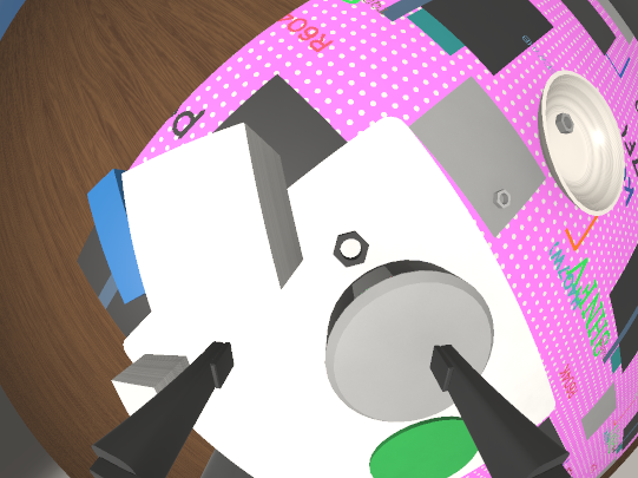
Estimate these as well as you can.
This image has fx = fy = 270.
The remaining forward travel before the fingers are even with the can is 1 centimetre.
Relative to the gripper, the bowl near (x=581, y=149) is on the right.
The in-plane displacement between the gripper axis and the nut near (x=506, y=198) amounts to 10 centimetres to the right and 7 centimetres up.
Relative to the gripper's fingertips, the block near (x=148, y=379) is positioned 11 centimetres to the left, 4 centimetres down and 1 centimetre forward.
